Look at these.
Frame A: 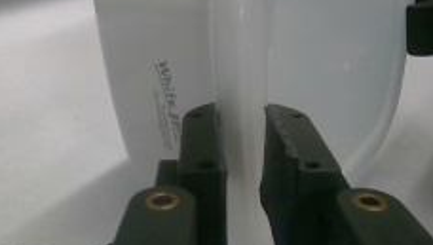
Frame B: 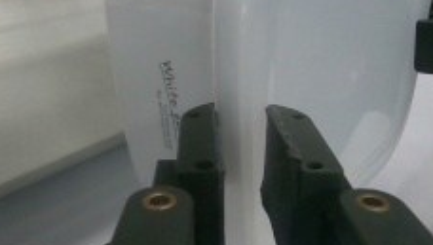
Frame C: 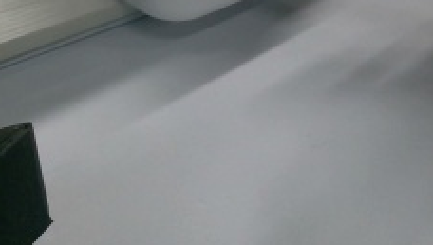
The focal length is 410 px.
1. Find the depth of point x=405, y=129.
21.3 centimeters.
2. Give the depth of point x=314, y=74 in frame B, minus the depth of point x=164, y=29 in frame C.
-9.8 centimeters.
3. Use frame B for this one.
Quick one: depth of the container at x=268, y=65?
11.3 centimeters.
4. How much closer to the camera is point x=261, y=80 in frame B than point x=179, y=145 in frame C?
7.9 centimeters.
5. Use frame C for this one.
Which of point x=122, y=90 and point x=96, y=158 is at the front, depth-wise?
Point x=96, y=158.
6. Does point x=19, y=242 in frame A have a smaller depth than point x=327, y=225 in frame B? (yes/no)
No.
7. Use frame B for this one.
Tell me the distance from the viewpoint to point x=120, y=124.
22.6 centimeters.
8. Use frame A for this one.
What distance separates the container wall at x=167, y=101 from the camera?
13.6 centimeters.
